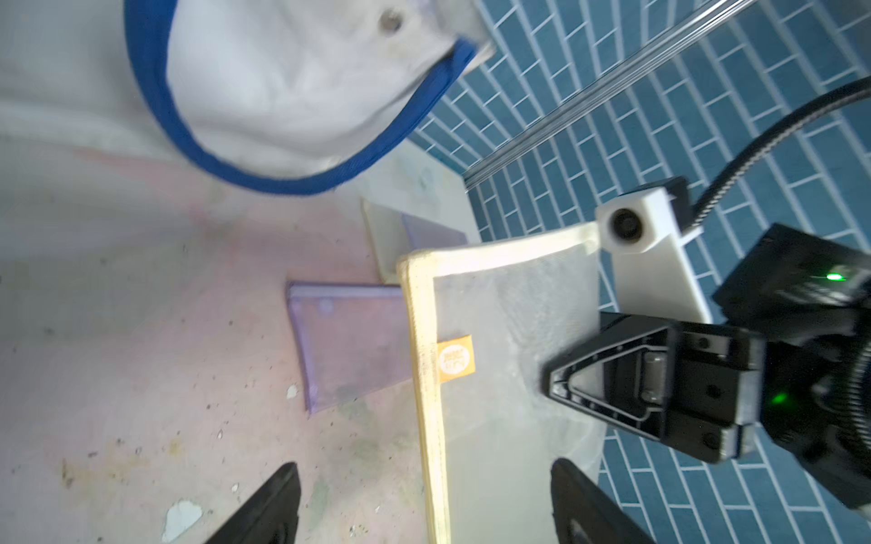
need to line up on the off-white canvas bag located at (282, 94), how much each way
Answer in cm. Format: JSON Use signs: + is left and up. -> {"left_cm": 8.5, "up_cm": 10.3}
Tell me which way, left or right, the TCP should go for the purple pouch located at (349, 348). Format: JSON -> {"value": "left"}
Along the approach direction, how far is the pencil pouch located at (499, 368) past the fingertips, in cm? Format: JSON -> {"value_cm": 5.8}
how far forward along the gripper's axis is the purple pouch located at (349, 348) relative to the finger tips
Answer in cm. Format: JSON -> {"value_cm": 20.6}
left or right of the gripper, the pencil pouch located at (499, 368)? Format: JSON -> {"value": "right"}
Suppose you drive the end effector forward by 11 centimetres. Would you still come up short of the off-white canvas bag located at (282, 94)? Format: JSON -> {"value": true}
